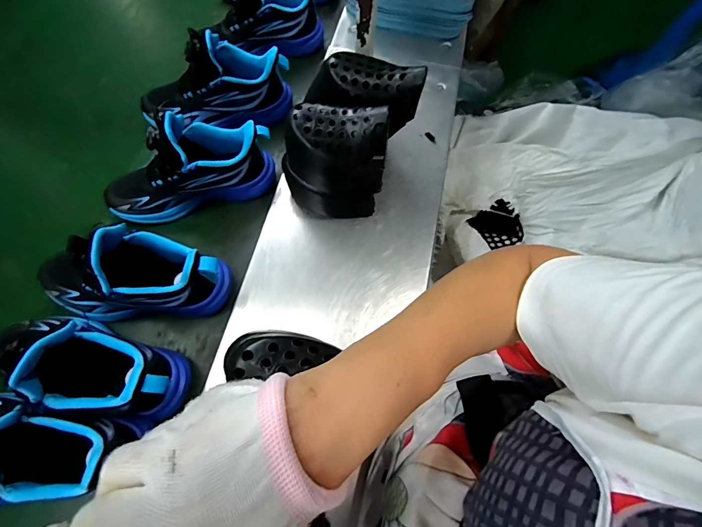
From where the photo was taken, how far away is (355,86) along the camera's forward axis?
1.420ft

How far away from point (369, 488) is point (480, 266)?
25.1 centimetres

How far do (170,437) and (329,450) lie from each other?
76mm

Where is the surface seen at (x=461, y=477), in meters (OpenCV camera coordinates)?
(0.083, 0.162, 0.303)

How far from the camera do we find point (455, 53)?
689 mm

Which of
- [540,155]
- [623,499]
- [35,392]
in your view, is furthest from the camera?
[540,155]

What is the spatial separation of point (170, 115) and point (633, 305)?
18.90 inches

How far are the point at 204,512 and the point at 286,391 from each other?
0.200 feet

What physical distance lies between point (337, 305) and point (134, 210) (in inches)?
12.14

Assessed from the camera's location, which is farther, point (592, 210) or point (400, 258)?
point (592, 210)

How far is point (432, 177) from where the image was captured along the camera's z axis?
58.0 centimetres

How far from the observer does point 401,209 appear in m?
0.551

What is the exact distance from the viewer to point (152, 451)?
0.184 meters

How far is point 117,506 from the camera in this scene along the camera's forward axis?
17.1 cm

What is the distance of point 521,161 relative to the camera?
835mm

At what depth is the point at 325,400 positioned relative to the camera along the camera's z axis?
20.0 centimetres

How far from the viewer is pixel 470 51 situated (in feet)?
4.165

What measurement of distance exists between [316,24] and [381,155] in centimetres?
40.1

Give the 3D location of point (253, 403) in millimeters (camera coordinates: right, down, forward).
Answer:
(-49, 70, 194)

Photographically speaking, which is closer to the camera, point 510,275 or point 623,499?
point 623,499

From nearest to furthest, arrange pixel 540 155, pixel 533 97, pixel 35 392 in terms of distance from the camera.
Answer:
1. pixel 35 392
2. pixel 540 155
3. pixel 533 97

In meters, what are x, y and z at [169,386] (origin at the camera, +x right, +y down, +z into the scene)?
(-0.202, 0.135, 0.424)
